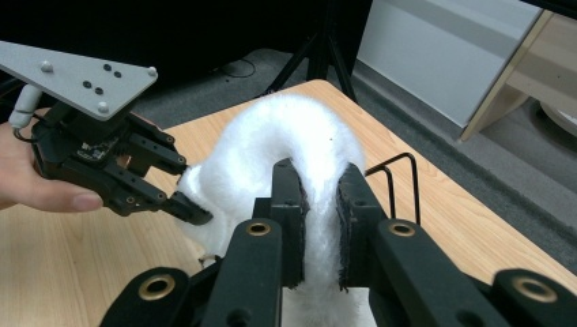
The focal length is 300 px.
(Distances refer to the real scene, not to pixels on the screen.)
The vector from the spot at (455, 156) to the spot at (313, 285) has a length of 56.8 inches.
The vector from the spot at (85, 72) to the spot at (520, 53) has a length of 53.8 inches.
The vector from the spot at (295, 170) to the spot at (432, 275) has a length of 2.3 inches.
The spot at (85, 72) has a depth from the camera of 7.1 inches.
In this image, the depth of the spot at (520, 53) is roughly 42.3 inches.
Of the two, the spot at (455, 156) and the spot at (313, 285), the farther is the spot at (455, 156).
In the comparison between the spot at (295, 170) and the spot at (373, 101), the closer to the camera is the spot at (295, 170).
